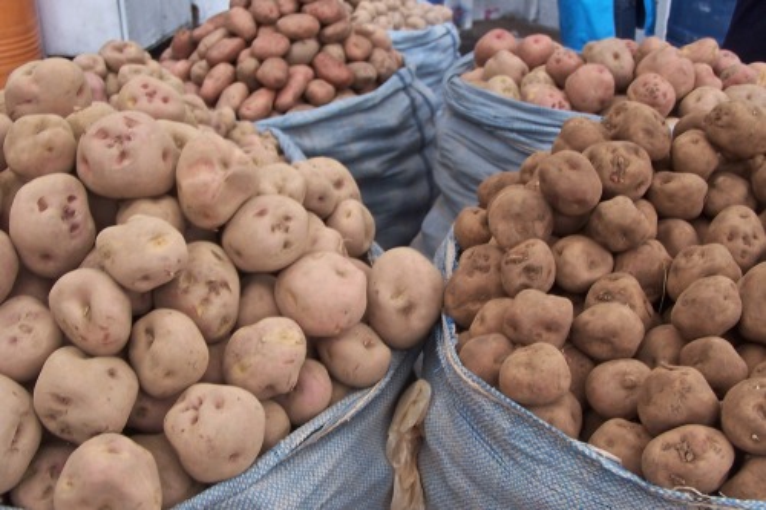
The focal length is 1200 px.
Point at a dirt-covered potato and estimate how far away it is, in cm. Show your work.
Location: (109, 475)
Edge pixels: (57, 481), (158, 472)
Size in the image = sqrt((158 - 57)^2 + (481 - 472)^2) = 101 px
Actual size: about 8.5 cm
Depth = focal length * actual size / size in the image = 1200 * 8.5 / 101 = 101.0 cm
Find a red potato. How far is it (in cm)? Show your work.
Location: (85, 394)
Edge pixels: (34, 397), (137, 391)
Size in the image = sqrt((137 - 34)^2 + (397 - 391)^2) = 103 px
Actual size: about 8.8 cm
Depth = focal length * actual size / size in the image = 1200 * 8.8 / 103 = 102.5 cm
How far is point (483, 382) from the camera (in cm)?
110.7
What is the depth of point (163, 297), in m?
1.106
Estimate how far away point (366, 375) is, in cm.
116.5
